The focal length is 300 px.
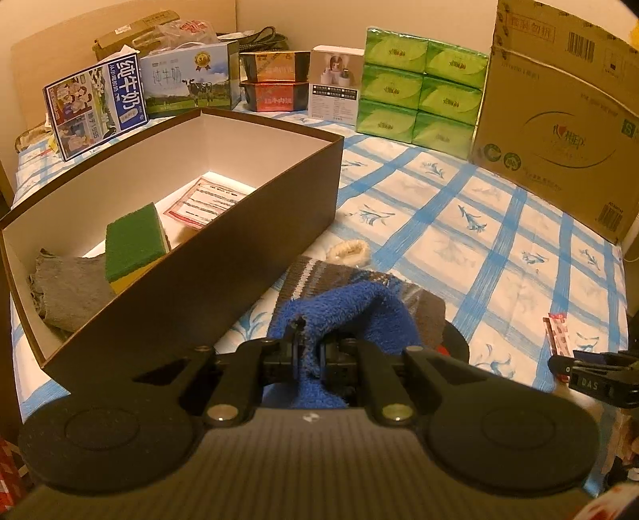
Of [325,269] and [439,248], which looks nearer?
[325,269]

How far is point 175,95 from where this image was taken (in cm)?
70.9

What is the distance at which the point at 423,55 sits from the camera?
1.590 feet

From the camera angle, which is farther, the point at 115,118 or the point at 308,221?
the point at 115,118

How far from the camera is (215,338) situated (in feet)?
0.810

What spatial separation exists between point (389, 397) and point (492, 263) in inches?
13.92

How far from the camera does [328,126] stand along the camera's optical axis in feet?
2.150

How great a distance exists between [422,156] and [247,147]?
1.166 feet

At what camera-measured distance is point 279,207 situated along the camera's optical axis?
258 millimetres

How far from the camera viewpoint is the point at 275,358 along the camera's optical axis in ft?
0.324

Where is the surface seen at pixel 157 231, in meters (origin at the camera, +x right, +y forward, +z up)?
(-0.167, 0.294, 0.024)

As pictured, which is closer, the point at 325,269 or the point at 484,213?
the point at 325,269

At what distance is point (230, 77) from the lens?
0.693m

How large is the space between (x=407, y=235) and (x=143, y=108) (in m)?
0.794

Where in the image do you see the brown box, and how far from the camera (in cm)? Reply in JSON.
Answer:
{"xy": [224, 288], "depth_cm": 23.1}

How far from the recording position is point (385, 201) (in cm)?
43.2

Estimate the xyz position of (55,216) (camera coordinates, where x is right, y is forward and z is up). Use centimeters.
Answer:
(-31.0, 26.1, 4.5)

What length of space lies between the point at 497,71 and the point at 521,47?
0.081 metres
